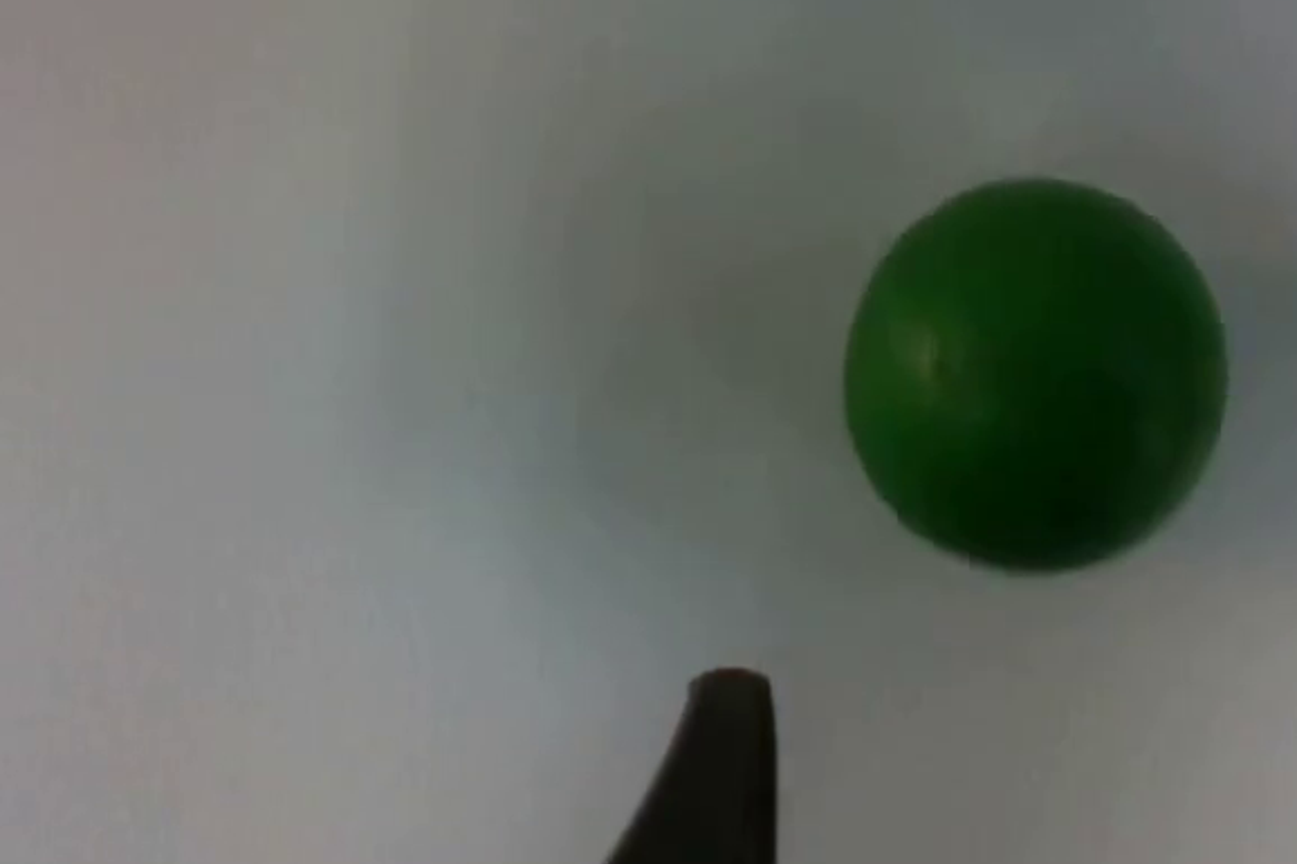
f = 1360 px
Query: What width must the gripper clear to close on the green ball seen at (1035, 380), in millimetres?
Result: 42 millimetres or so.
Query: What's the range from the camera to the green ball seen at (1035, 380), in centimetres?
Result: About 14.6 centimetres from the camera.
